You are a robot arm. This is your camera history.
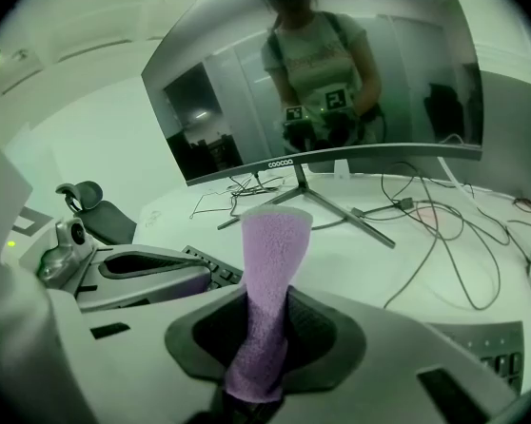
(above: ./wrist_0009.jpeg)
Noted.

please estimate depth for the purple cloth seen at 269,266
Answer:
9.2 centimetres
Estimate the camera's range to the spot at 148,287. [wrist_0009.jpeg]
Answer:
7.2 centimetres
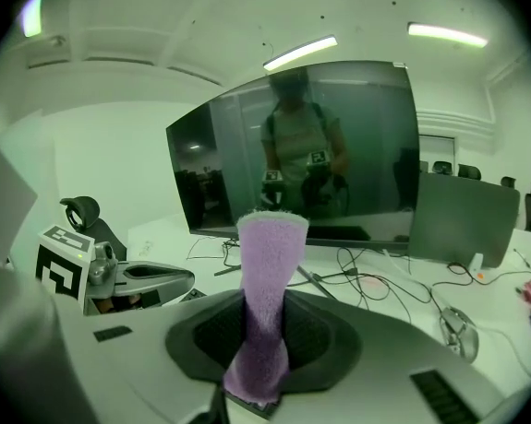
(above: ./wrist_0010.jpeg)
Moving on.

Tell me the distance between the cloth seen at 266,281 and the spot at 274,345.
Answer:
5.3 centimetres
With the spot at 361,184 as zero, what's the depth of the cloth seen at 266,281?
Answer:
-13.8 centimetres
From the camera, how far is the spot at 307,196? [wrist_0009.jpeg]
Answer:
30.2 centimetres
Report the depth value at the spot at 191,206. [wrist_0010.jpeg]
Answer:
41.2 centimetres
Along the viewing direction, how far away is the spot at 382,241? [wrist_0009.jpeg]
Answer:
15.9 centimetres
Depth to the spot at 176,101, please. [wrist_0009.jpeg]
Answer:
24.1 centimetres
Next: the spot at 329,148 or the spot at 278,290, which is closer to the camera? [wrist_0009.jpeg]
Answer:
the spot at 278,290
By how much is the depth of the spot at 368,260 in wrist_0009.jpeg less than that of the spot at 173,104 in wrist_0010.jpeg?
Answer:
165.0 centimetres
